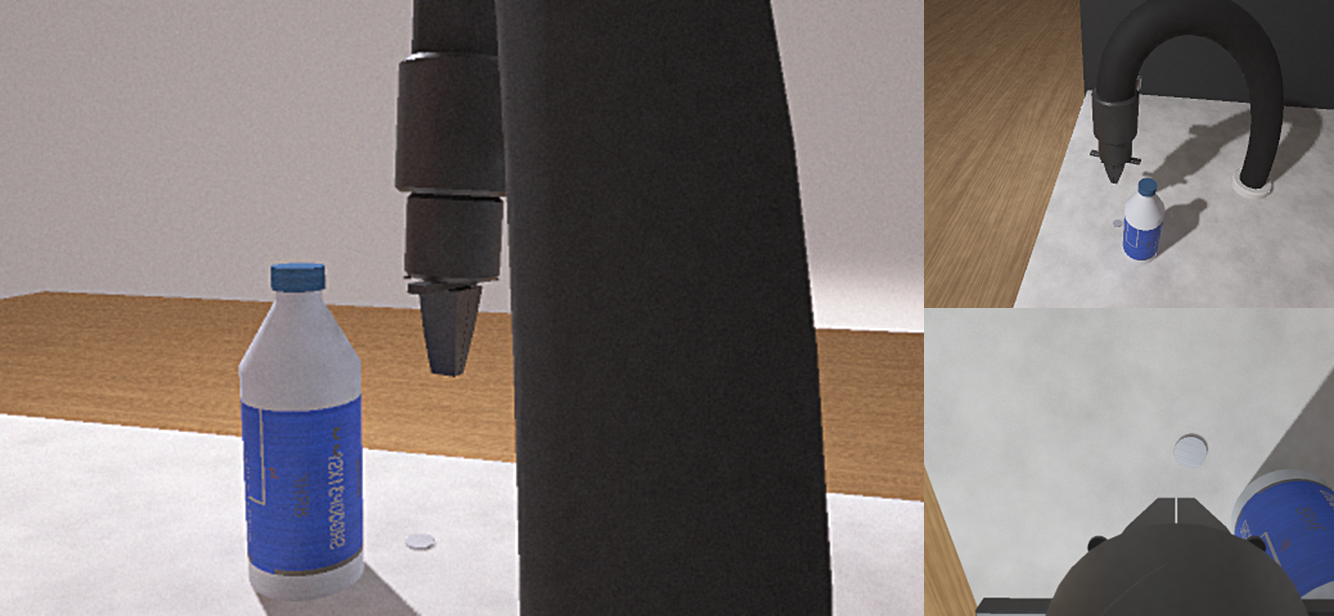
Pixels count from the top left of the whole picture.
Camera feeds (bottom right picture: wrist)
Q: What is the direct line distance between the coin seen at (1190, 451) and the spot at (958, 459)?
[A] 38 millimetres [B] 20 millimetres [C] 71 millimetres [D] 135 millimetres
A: [D]
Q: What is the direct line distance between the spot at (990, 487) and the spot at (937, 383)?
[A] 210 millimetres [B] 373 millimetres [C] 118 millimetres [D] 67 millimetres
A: [D]
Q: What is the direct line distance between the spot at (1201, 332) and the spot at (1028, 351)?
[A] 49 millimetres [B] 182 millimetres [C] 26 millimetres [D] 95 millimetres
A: [D]
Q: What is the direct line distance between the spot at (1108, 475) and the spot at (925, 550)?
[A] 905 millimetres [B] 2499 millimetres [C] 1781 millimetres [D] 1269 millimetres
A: [A]
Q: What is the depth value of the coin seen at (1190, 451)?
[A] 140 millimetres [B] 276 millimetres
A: [B]
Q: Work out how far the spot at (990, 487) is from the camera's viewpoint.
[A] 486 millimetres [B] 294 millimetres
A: [B]
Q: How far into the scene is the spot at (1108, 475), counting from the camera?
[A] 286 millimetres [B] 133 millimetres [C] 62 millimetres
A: [A]
